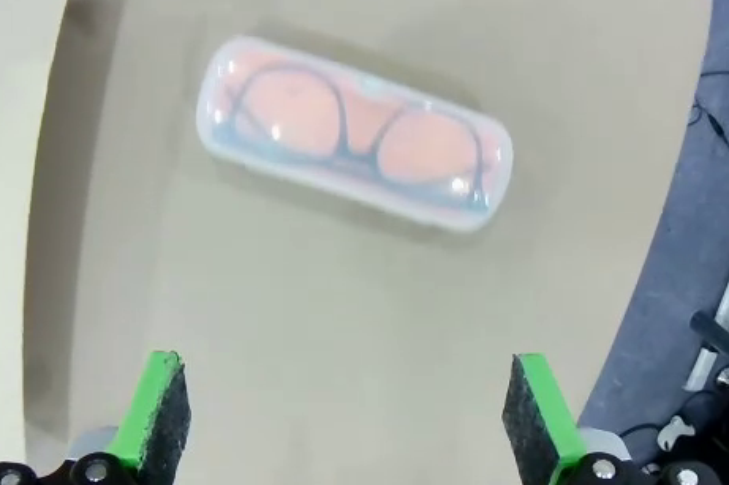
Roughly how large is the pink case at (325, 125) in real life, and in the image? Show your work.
Physical size ≈ 17.2 cm
Opposite edges: (201, 86), (508, 184)
Apparent size = √((508 - 201)² + (184 - 86)²) = 322 px
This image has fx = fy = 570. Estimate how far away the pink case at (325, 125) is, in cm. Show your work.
Depth = focal length · physical size / apparent size = 570 · 17.2 / 322 = 30.4 cm
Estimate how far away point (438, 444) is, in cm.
35.7
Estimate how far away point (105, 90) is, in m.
0.290
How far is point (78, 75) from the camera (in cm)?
28.6
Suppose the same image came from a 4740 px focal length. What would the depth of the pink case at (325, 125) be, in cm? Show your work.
Depth = focal length · physical size / apparent size = 4740 · 17.2 / 322 = 253.2 cm
